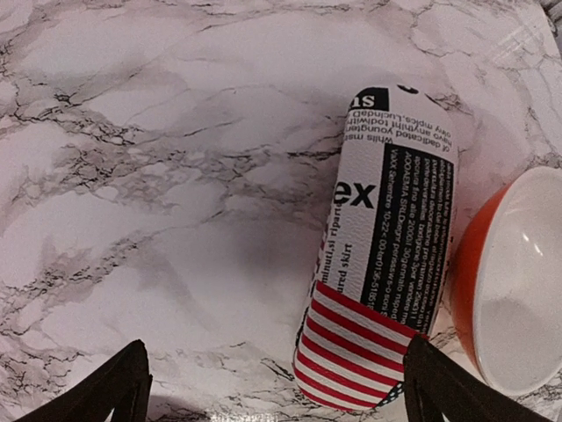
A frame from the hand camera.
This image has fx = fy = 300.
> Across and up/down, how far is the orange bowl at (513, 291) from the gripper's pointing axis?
right 0.151 m / down 0.023 m
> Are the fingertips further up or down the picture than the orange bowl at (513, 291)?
down
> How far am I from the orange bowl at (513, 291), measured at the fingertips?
roughly 0.160 m
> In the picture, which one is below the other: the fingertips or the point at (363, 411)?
the point at (363, 411)
